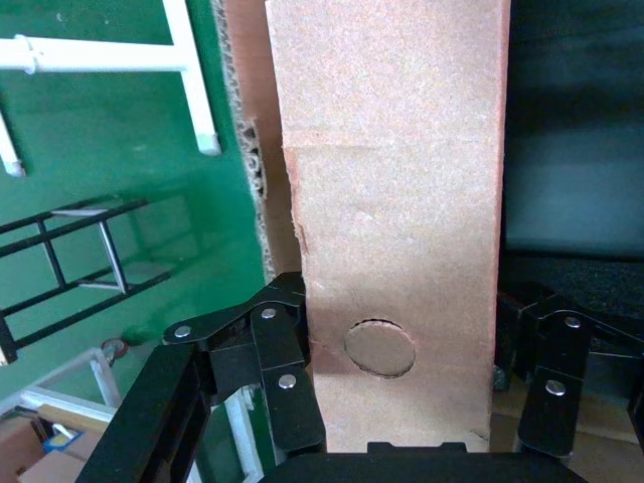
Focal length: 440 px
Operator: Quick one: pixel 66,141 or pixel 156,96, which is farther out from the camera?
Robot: pixel 66,141
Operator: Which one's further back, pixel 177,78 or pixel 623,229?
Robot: pixel 177,78
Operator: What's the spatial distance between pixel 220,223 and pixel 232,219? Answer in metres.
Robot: 0.06
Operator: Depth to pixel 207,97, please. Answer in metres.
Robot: 1.30
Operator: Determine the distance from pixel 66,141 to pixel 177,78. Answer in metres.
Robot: 0.63
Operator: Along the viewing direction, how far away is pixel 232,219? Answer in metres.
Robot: 1.45
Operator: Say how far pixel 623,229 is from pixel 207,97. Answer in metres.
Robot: 1.19
